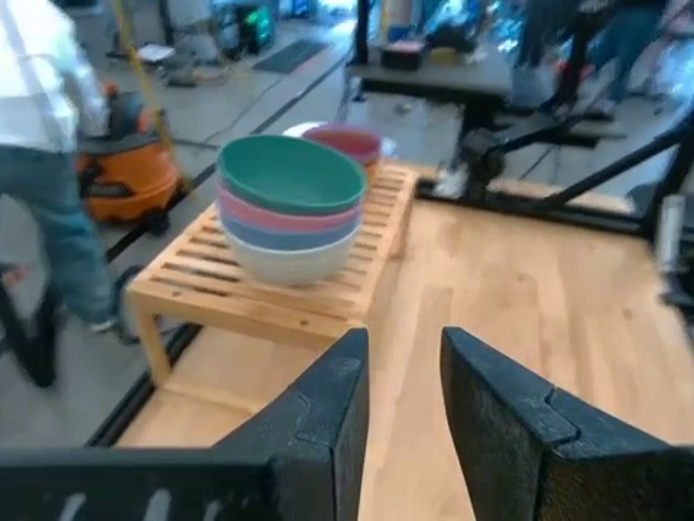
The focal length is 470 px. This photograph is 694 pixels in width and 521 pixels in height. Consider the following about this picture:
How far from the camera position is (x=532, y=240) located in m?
0.915

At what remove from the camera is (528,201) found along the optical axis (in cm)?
99.5

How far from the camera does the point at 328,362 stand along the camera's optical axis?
8.3cm

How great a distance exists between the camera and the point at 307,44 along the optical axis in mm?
5324

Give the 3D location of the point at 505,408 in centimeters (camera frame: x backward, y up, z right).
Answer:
(-6.7, -2.2, 2.3)

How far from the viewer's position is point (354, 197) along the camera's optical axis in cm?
44.8

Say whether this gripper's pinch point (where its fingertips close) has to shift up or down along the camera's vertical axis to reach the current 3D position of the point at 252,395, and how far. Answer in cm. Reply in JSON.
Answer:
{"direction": "down", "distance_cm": 15.2}

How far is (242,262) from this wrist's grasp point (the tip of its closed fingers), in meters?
0.387

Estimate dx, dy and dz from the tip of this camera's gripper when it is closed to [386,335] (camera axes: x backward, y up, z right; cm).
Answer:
(-58.5, -9.1, 4.5)

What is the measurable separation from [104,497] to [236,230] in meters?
0.425

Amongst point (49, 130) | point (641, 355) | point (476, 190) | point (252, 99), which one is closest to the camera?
point (641, 355)

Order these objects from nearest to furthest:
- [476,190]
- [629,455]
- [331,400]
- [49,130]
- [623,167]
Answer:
[629,455] → [331,400] → [623,167] → [476,190] → [49,130]

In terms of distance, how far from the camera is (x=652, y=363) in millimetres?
664

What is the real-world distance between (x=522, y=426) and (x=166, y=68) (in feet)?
16.088

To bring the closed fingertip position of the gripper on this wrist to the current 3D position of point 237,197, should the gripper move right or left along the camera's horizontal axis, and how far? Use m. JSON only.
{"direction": "left", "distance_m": 0.113}

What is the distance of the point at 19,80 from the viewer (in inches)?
41.62

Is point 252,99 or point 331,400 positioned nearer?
point 331,400

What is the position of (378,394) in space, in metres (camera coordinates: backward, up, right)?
(-0.607, -0.174, 0.041)

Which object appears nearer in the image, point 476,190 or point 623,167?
point 623,167

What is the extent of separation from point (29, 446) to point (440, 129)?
117.49 inches

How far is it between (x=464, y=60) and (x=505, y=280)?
908 millimetres

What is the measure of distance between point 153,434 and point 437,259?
1.753ft

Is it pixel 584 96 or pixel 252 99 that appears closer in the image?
pixel 584 96

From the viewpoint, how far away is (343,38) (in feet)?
18.284

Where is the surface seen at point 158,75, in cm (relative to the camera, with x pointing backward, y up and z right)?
(-425.4, 164.6, -168.1)

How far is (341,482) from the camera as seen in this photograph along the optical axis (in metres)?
0.061

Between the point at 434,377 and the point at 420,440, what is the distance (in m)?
0.102
